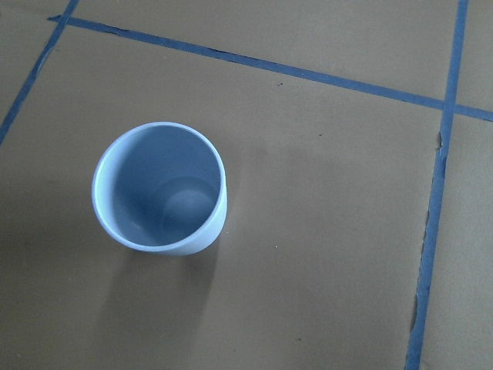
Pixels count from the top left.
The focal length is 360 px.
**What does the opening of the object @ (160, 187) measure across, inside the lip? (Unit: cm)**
Roughly 7.5 centimeters.

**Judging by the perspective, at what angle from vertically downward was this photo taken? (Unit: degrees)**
Roughly 17°.

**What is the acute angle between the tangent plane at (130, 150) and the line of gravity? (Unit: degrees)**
Roughly 1°.

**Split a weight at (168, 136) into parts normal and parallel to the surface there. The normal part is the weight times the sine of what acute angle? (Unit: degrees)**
Roughly 5°.

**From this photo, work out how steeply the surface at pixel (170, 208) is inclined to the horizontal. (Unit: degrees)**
Roughly 9°.

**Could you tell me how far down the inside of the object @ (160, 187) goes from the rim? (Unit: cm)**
Roughly 9.5 centimeters.

